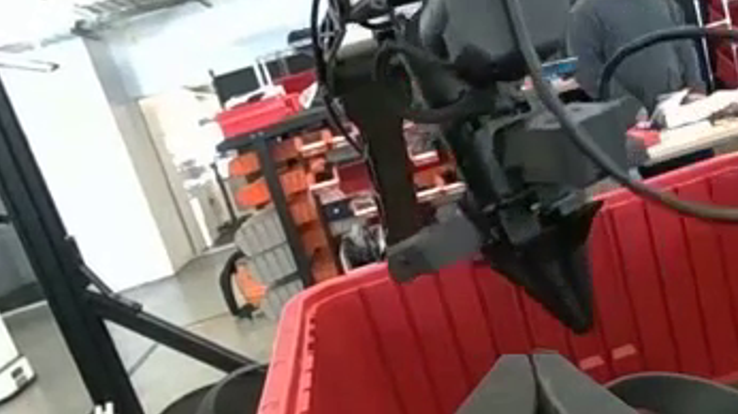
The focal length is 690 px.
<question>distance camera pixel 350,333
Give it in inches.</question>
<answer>22.3 inches.</answer>
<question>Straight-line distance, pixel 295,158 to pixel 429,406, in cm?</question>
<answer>207.8 centimeters.</answer>
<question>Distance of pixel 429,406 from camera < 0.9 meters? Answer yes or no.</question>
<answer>Yes.</answer>
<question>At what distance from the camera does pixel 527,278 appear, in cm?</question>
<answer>41.2 centimeters.</answer>
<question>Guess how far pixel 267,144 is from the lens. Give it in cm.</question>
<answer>261.5 centimeters.</answer>
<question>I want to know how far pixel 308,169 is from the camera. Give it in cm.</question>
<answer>257.8 centimeters.</answer>
